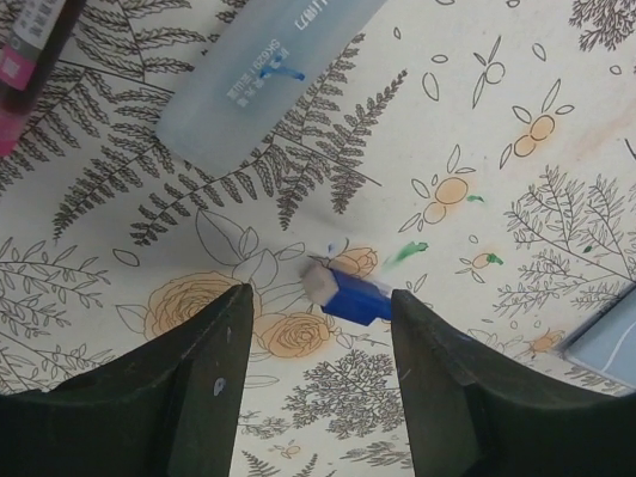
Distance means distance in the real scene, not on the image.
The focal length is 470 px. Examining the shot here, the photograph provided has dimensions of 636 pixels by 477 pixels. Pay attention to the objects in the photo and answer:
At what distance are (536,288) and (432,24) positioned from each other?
0.138 m

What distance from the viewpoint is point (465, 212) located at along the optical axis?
17.2 cm

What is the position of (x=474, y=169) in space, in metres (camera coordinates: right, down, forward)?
(0.054, -0.024, 0.161)

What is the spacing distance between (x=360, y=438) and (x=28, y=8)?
239 mm

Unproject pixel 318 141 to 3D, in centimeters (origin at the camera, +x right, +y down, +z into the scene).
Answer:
(0.0, -2.8, 13.8)

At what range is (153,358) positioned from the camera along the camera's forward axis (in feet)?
0.288

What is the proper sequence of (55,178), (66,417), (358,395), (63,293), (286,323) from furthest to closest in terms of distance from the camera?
1. (358,395)
2. (286,323)
3. (63,293)
4. (55,178)
5. (66,417)

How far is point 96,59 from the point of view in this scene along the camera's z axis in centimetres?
11.0

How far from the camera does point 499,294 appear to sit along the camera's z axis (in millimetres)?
209

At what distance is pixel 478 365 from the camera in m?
0.084

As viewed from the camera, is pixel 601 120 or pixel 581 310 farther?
pixel 581 310

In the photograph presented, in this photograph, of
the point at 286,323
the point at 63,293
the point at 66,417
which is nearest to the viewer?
the point at 66,417

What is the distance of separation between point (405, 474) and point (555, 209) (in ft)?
0.677

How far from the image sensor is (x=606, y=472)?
4.0 centimetres

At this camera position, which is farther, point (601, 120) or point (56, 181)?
point (601, 120)

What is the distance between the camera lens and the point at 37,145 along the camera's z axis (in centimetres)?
11.8

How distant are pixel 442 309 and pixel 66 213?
0.149 meters

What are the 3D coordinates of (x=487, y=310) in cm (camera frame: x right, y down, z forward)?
(7.8, 3.3, 21.4)

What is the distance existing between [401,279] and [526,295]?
0.235 feet

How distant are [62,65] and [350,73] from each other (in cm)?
7.1

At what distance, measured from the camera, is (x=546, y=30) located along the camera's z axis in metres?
0.136

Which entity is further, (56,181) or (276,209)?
(276,209)

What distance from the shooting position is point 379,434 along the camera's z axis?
0.260m
